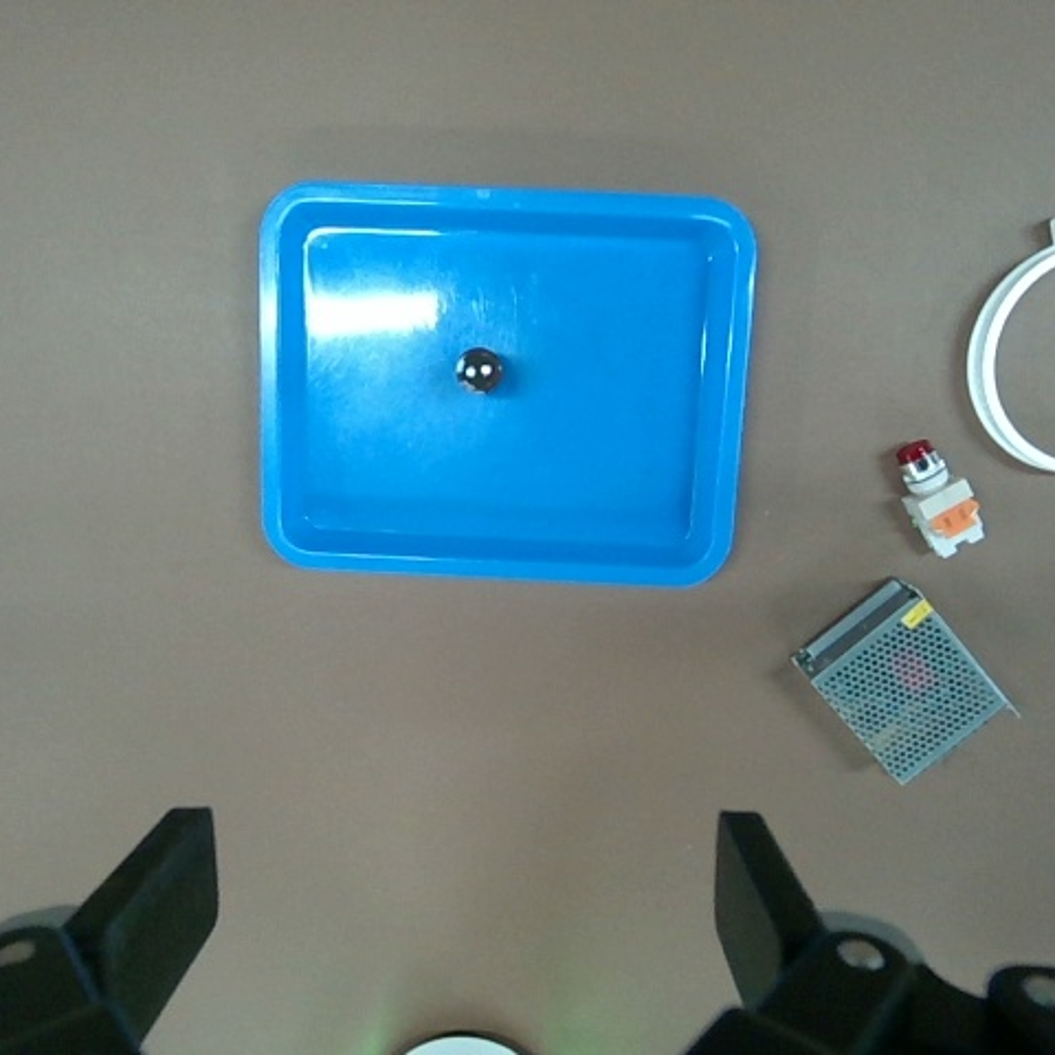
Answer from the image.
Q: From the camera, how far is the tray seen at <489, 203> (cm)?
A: 56.6
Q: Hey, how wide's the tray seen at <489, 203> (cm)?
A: 33.7
